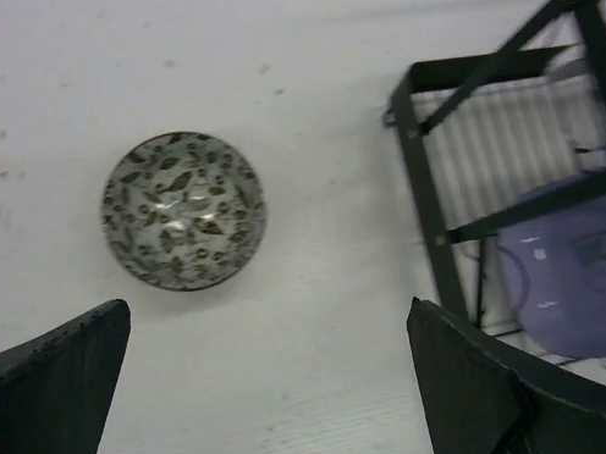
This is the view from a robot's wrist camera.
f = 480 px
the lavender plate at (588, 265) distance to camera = 40.8 centimetres
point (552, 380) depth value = 8.6 centimetres
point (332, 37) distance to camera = 48.8 centimetres
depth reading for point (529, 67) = 47.2 centimetres
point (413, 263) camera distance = 44.7 centimetres
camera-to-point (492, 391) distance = 9.5 centimetres
